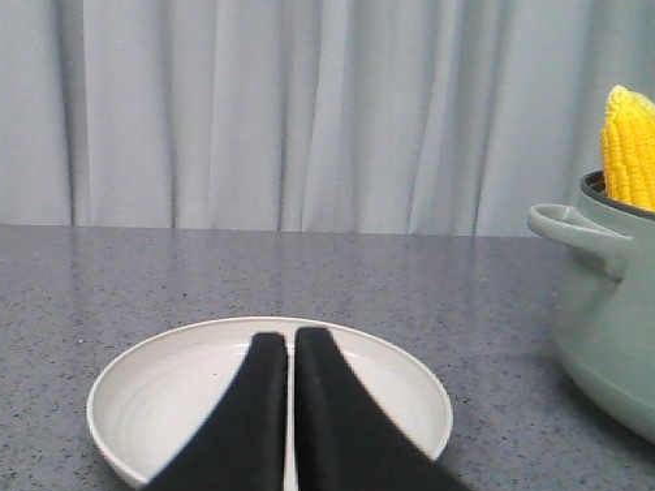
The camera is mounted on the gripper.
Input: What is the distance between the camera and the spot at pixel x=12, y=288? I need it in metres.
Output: About 0.557 metres
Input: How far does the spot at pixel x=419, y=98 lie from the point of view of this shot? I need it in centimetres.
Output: About 75.7 centimetres
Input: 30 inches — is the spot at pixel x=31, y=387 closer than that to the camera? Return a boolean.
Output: True
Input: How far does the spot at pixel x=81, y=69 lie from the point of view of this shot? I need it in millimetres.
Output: About 713 millimetres
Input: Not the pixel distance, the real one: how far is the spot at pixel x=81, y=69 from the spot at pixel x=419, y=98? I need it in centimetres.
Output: About 39.0 centimetres
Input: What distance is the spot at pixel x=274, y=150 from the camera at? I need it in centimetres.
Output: About 75.7 centimetres
